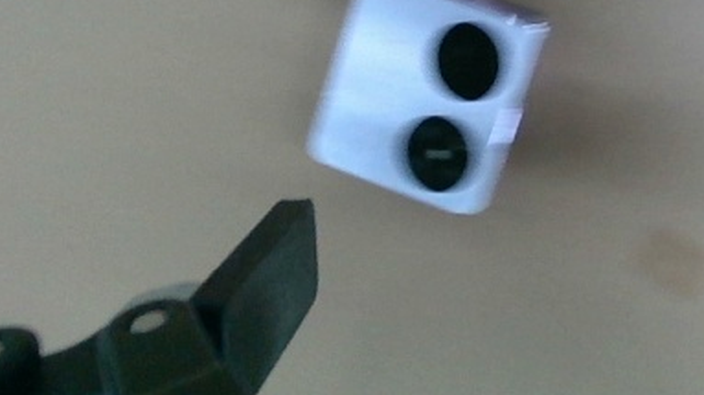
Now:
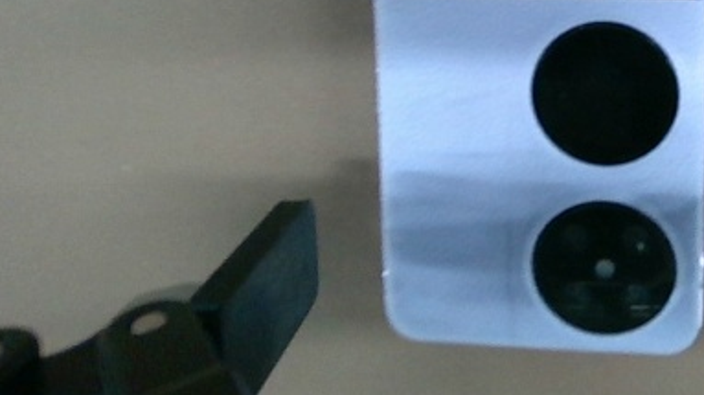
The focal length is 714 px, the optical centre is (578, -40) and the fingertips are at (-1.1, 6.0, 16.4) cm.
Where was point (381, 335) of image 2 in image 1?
[305, 157]
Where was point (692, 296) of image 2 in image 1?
[483, 186]
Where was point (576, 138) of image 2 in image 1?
[444, 79]
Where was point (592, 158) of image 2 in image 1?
[450, 93]
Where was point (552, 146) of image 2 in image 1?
[432, 80]
